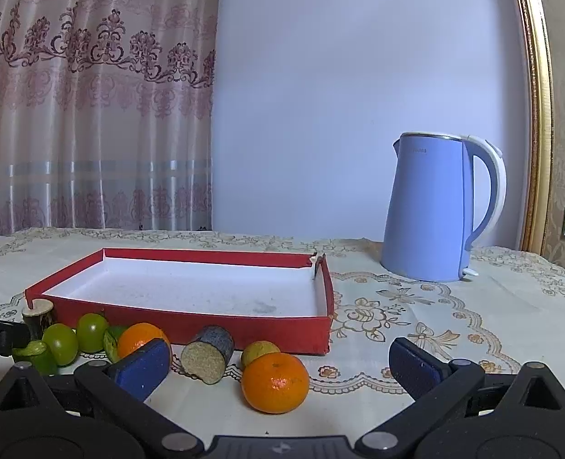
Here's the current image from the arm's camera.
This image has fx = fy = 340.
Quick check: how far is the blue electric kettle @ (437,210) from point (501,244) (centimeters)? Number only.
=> 60.4
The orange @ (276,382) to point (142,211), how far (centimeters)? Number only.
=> 117.4
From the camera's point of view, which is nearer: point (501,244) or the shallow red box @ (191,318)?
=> shallow red box @ (191,318)
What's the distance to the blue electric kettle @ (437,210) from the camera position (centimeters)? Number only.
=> 48.1
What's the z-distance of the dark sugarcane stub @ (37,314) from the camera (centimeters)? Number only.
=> 24.4
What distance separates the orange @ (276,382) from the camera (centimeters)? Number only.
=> 20.1
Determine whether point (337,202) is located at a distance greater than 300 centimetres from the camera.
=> nope
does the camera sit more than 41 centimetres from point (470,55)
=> yep
